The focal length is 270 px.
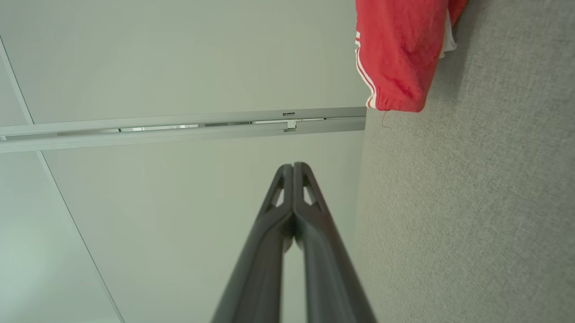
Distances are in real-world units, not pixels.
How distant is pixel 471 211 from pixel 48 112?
60.6cm

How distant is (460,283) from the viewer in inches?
7.84

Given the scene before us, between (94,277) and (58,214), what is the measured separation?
0.191 meters

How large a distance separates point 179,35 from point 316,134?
0.294m

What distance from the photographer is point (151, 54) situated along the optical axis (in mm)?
415

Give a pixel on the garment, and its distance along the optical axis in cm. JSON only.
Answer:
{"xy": [399, 25], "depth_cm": 15.8}

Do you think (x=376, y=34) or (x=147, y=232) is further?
(x=147, y=232)

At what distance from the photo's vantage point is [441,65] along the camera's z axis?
0.610ft

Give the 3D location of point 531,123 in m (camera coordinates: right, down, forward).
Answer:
(0.119, -0.019, 0.128)

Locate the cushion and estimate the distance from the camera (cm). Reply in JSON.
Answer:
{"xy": [509, 199], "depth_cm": 14.8}

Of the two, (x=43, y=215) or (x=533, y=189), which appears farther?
(x=43, y=215)

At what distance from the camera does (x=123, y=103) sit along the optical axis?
448 millimetres

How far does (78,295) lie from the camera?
2.234ft

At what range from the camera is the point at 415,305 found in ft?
0.895

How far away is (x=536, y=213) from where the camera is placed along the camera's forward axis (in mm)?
133

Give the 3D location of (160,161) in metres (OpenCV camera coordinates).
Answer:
(-0.239, -0.001, 0.504)

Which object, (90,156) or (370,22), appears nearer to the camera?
(370,22)

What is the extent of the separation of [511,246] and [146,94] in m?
0.492

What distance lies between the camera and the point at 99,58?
0.410m
